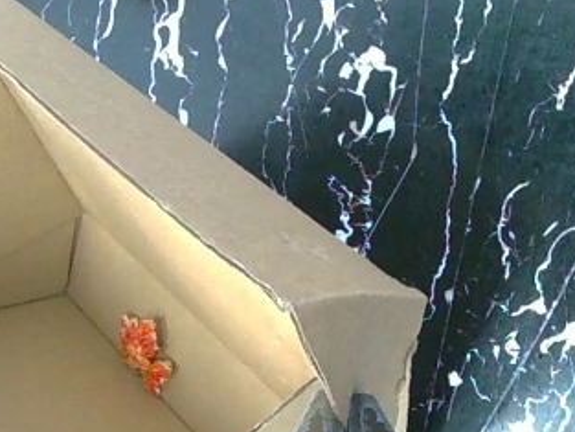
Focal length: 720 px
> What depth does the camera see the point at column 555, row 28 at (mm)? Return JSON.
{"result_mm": 286}
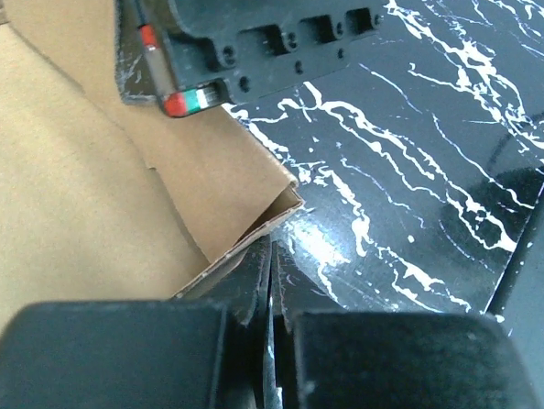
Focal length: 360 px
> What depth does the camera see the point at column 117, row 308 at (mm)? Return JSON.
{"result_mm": 38}
